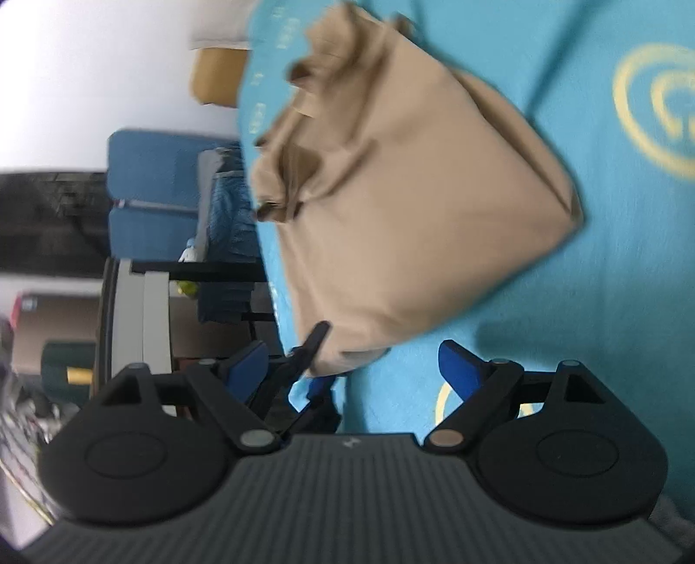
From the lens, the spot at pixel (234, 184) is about 1.034 m away.
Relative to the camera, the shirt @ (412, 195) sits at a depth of 0.200 m.
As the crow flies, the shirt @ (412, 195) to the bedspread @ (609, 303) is 0.133 m.
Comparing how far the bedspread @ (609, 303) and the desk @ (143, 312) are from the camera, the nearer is the bedspread.
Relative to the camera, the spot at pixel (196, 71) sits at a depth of 0.920 m.
